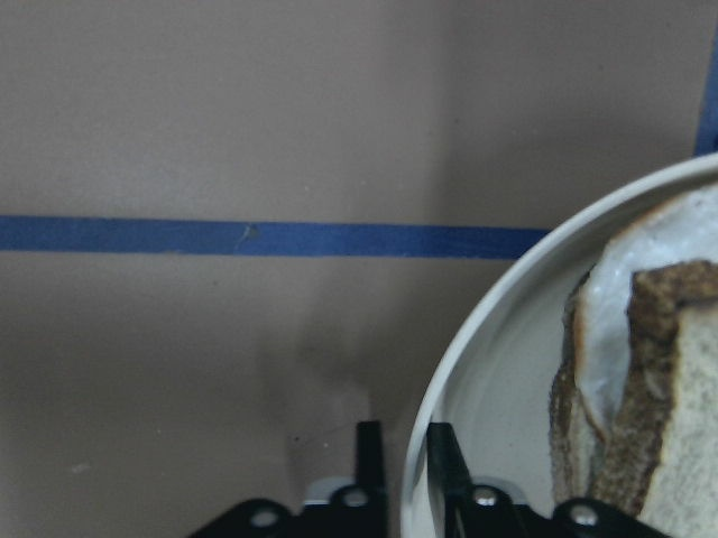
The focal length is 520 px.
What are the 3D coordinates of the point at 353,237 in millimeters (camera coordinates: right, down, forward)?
(-2, -10, 154)

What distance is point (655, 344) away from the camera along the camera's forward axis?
0.12 meters

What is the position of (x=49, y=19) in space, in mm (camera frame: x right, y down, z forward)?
(-79, -64, 131)

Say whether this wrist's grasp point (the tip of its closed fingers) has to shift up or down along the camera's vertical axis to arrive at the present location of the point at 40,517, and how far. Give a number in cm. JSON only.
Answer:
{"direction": "down", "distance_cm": 2.0}

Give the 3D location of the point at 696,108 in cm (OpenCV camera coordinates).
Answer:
(10.1, -4.9, 15.7)

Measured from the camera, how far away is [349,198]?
0.15 meters

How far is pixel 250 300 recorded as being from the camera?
155mm

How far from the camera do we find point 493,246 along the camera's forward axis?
15.9 cm

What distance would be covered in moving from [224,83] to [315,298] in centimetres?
6.5

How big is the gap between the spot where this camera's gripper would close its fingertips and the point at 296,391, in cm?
3.8

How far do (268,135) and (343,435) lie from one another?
0.10m

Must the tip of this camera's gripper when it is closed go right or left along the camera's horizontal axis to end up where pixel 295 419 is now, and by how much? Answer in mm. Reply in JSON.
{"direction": "left", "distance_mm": 34}

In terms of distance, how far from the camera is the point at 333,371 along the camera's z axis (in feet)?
0.54

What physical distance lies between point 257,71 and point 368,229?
0.174 feet

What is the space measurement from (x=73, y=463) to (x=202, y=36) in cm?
13.2

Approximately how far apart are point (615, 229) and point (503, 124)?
4.3 cm

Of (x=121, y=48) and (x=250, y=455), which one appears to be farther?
(x=250, y=455)

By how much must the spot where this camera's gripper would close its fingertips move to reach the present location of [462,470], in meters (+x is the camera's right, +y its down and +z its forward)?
(0.012, -0.009, -0.034)

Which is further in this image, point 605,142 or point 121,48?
point 605,142

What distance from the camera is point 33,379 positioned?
152mm

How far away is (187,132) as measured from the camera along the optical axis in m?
0.14

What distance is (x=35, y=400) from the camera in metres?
0.15

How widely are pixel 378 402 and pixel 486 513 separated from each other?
6.3 cm

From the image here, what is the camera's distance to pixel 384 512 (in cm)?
10.9
